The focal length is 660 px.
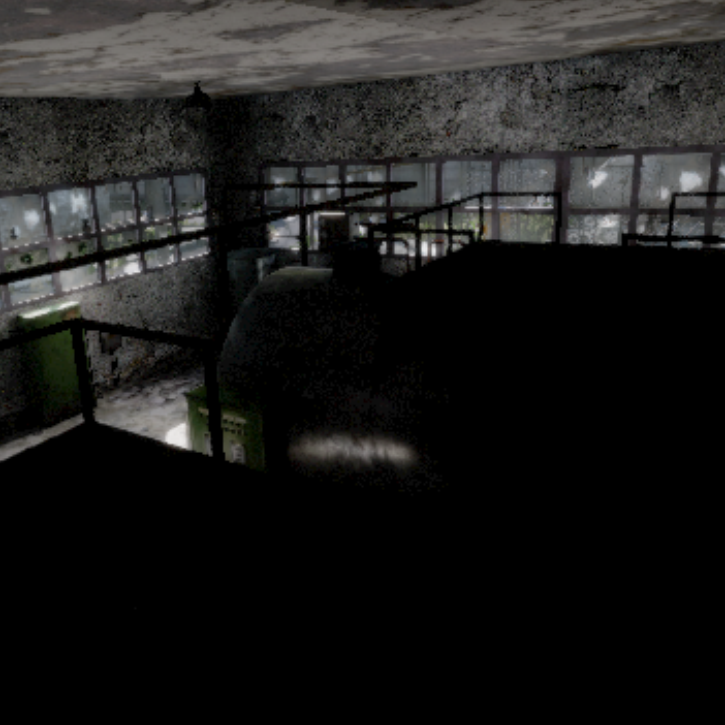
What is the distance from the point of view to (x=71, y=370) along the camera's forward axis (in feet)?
45.9

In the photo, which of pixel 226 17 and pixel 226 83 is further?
pixel 226 83

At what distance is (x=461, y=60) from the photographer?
12.2 metres

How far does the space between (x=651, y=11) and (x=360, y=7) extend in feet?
13.1

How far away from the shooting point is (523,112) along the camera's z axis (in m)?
14.4

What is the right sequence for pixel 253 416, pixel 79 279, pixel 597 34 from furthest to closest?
pixel 79 279, pixel 597 34, pixel 253 416

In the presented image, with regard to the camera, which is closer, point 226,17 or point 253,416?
point 226,17

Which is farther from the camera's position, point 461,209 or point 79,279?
point 79,279

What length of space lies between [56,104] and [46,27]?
8717 mm

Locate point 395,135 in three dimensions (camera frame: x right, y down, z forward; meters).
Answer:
(0.73, -5.50, 15.86)

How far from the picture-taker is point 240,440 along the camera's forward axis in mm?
8608

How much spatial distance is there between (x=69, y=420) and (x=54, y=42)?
957 cm

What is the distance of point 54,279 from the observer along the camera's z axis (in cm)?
1379

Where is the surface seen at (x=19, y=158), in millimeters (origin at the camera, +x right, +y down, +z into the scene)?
(-7094, -4229, 12515)

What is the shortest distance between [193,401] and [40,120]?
822 cm

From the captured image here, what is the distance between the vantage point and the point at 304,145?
56.0ft

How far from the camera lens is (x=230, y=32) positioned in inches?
265

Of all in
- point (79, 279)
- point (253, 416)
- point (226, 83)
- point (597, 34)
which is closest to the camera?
point (253, 416)

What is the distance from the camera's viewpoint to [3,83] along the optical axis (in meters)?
9.62

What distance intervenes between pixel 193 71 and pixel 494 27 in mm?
4805

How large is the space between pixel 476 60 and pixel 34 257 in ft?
92.4

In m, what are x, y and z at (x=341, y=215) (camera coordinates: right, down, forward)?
(-0.59, -3.77, 16.74)

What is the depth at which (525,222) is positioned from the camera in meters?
37.6
